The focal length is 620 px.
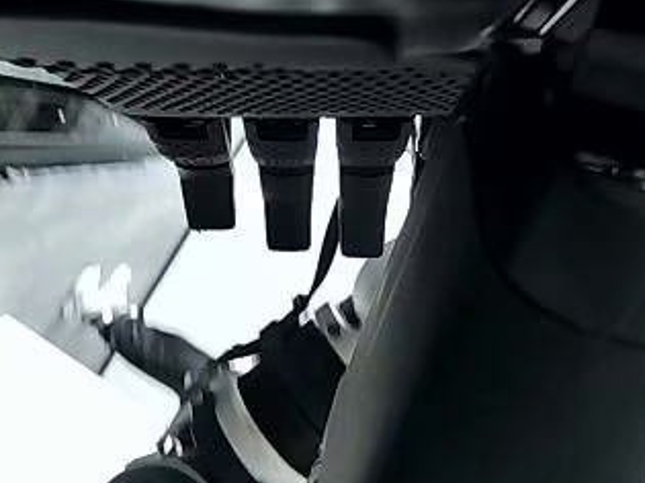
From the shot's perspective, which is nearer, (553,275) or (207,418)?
(553,275)

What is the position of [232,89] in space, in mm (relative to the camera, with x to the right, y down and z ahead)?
(-14, -23, 94)

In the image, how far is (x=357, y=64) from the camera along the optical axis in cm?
7.1

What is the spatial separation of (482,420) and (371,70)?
0.048 meters

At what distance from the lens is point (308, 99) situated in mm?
102

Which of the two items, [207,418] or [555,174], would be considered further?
[207,418]

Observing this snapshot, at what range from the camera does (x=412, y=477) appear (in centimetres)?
7.1

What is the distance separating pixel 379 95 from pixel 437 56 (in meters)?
0.016

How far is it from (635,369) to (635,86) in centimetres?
2.7

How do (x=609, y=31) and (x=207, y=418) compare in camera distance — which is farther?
(x=207, y=418)

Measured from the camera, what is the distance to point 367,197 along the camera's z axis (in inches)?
7.16

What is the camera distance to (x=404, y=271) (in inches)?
2.65

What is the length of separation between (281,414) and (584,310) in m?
0.246

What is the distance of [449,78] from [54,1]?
50 mm

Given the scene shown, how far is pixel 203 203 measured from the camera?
170mm

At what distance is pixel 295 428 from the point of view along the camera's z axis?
0.286m

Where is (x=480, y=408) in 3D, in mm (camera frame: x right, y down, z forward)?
(17, 18, 65)

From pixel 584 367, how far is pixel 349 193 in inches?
4.99

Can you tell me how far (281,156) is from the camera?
171mm

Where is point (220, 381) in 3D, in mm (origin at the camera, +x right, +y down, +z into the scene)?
(-49, 68, 301)

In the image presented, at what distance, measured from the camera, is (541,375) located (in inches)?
2.43
